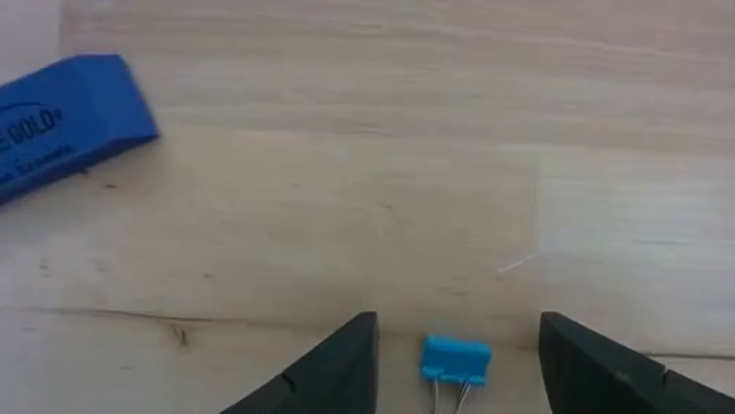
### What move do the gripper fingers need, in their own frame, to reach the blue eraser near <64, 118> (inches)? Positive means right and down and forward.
(-3.5, -1.9, +0.3)

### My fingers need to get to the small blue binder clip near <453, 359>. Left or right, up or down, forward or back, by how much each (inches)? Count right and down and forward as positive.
(-0.2, +0.2, -0.2)

